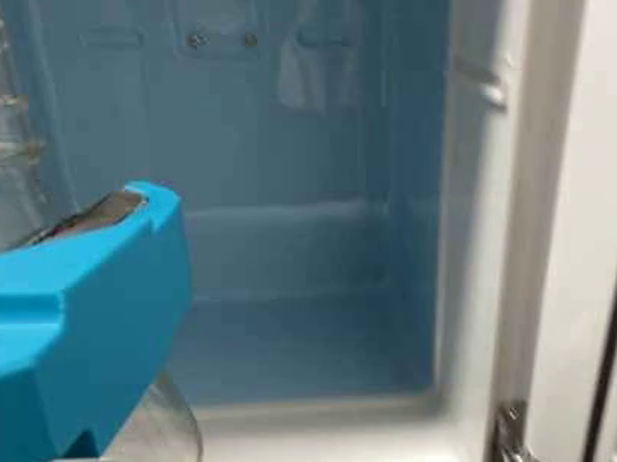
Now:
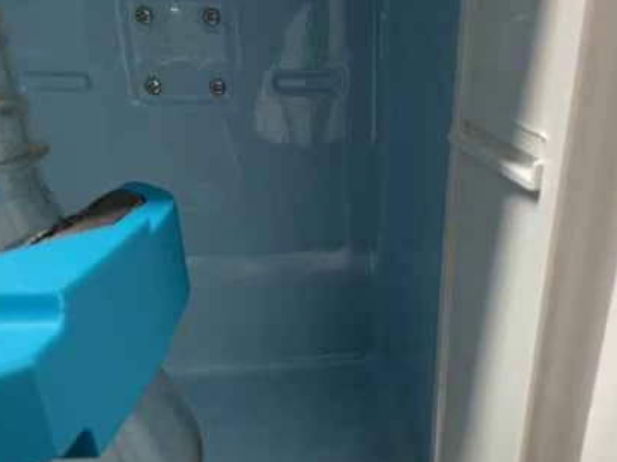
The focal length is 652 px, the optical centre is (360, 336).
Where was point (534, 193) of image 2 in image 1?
[504, 107]
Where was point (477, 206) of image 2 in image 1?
[466, 128]
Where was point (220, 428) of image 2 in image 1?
[255, 340]
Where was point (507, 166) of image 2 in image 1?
[486, 88]
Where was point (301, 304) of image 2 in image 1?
[323, 237]
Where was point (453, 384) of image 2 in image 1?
[450, 284]
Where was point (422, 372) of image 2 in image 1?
[426, 284]
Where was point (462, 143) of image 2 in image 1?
[455, 78]
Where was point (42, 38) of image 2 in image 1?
[102, 1]
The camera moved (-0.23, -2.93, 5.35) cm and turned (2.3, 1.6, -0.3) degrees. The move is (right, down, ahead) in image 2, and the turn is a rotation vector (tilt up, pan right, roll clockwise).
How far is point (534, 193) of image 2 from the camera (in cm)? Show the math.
Match in image 1: (504, 107)
Lens distortion: small
Without the rotation = (504, 107) rotated by (-2.3, -1.6, 0.3) degrees = (484, 138)
Shift in y = 138 - 193 = -55 px
Pixels from centre = 138 - 336 = -198 px
Depth = (focal length × move down - pixels from centre × move ahead) / shift = (652 × (-2.93) - (-198) × 5.35) / (-55) = (-1910.36 - (-1059.3)) / (-55) = -851.06 / (-55) = 15.5 cm
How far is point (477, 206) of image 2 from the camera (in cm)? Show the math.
Match in image 1: (466, 128)
Lens distortion: small
Without the rotation = (466, 128) rotated by (-2.3, -1.6, 0.3) degrees = (447, 158)
Shift in y = 158 - 206 = -48 px
Pixels from centre = 158 - 336 = -178 px
Depth = (focal length × move down - pixels from centre × move ahead) / shift = (652 × (-2.93) - (-178) × 5.35) / (-48) = (-1910.36 - (-952.3)) / (-48) = -958.06 / (-48) = 20.0 cm
